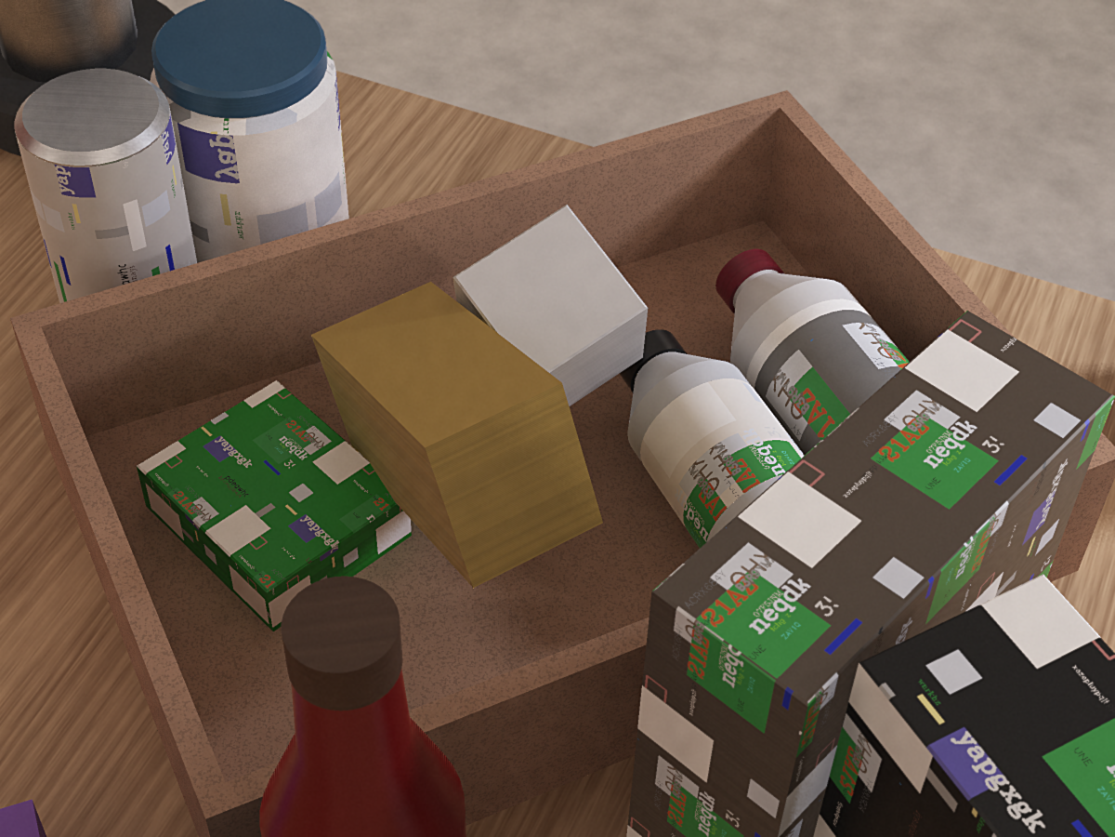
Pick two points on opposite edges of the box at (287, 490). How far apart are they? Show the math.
Real size ≈ 7.9 cm
Edges: (196, 555), (351, 446)
Apparent size = √((351 − 196)² + (555 − 446)²) = 189 px
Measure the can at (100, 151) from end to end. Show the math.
Real size ≈ 9.5 cm
Edges: (79, 71), (134, 281)
Apparent size = √((134 − 79)² + (281 − 71)²) = 217 px
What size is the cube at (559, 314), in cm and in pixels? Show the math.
Real size ≈ 7.7 cm
Edges: (504, 243), (610, 378)
Apparent size = √((610 − 504)² + (378 − 243)²) = 172 px
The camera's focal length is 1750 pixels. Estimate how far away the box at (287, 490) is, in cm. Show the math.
Depth = focal length × real size ÷ apparent size = 1750 × 7.9 ÷ 189 = 73.1 cm
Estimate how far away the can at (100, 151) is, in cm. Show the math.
Depth = focal length × real size ÷ apparent size = 1750 × 9.5 ÷ 217 = 76.6 cm
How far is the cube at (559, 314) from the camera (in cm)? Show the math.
Depth = focal length × real size ÷ apparent size = 1750 × 7.7 ÷ 172 = 78.3 cm
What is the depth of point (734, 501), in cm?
70.3
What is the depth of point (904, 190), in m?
1.90
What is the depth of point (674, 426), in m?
0.73
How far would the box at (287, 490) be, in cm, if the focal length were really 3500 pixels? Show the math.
Depth = focal length × real size ÷ apparent size = 3500 × 7.9 ÷ 189 = 146.3 cm
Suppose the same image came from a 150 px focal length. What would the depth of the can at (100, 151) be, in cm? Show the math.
Depth = focal length × real size ÷ apparent size = 150 × 9.5 ÷ 217 = 6.6 cm
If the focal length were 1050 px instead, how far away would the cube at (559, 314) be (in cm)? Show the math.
Depth = focal length × real size ÷ apparent size = 1050 × 7.7 ÷ 172 = 47.0 cm
